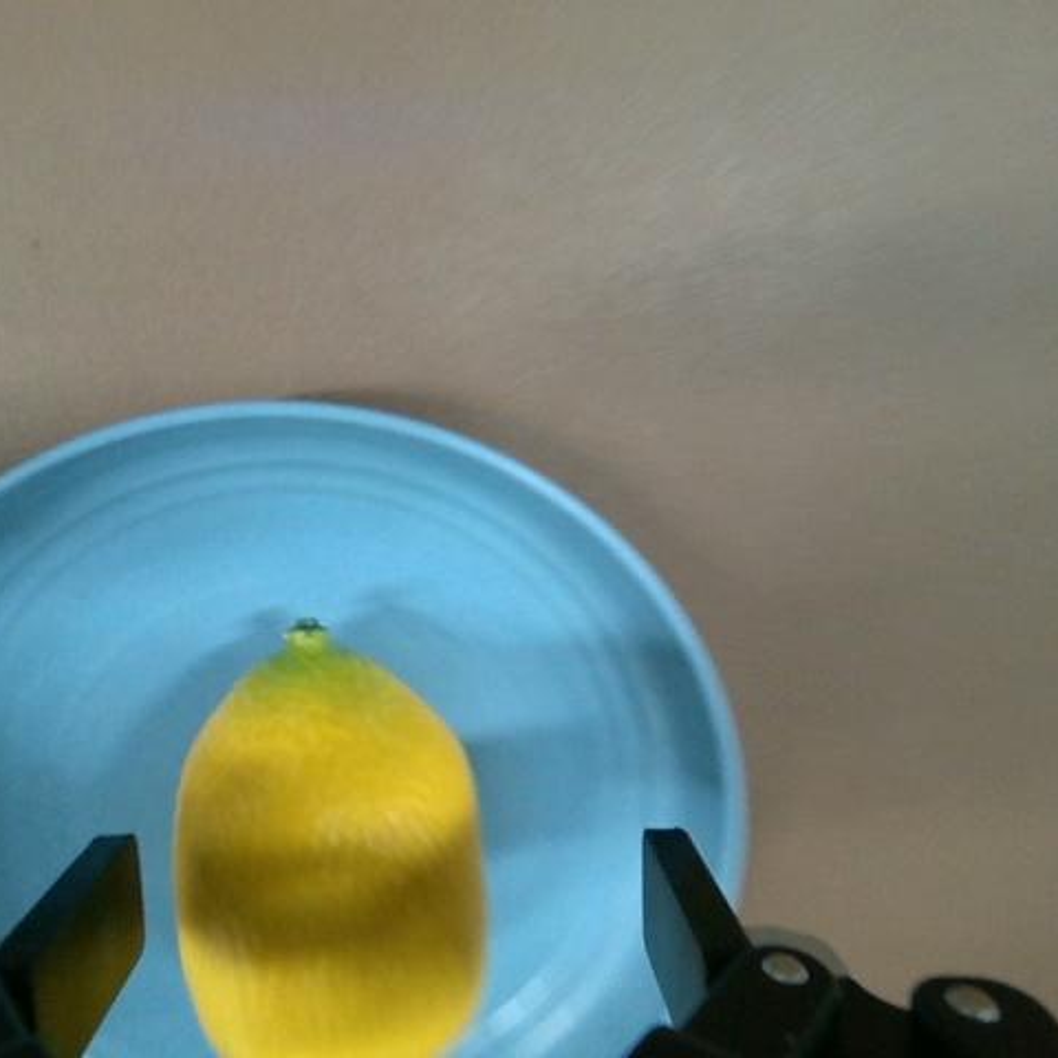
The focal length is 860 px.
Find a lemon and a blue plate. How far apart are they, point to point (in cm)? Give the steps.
Lemon: at (329, 854), depth ≈ 14.7 cm
Blue plate: at (16, 695), depth ≈ 18.8 cm
Offset in the image plane ≈ 7.8 cm
Depth offset = 18.8 - 14.7 = 4.1 cm
Total distance = √(offset in the image plane² + depth offset²) = √(7.8² + 4.1²) = 8.8 cm
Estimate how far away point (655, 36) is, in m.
0.18
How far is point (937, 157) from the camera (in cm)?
18.8
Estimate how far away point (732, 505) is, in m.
0.20
